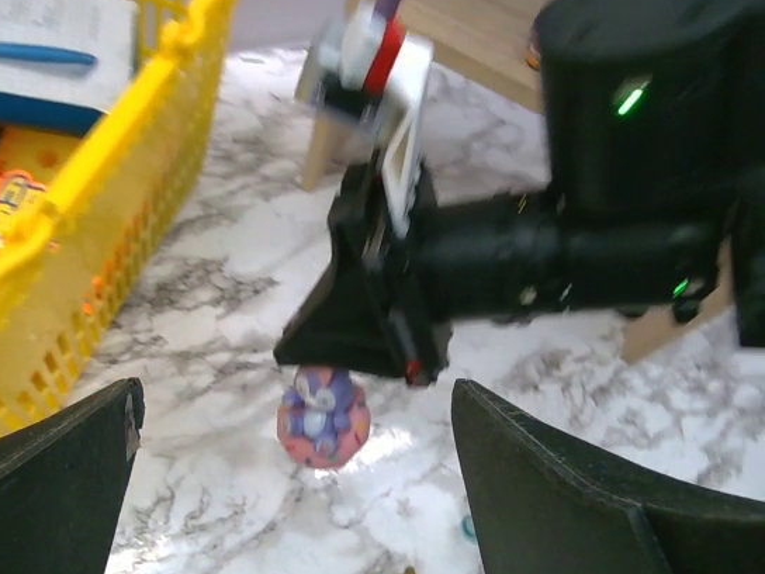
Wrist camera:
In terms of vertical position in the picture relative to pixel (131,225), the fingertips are further down.
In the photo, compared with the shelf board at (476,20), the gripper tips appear lower.
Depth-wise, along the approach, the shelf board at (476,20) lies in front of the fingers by 38.2 cm.
